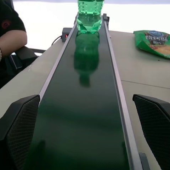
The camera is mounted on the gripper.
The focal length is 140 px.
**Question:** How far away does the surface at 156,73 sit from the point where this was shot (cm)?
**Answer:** 34.6 centimetres

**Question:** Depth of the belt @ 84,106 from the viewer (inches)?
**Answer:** 5.5 inches

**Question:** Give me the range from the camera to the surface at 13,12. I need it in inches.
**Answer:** 24.4 inches

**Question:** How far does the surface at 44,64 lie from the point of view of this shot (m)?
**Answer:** 0.351 metres

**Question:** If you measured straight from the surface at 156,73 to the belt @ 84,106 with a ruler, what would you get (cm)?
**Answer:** 27.2 centimetres

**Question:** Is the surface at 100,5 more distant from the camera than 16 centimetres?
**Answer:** yes

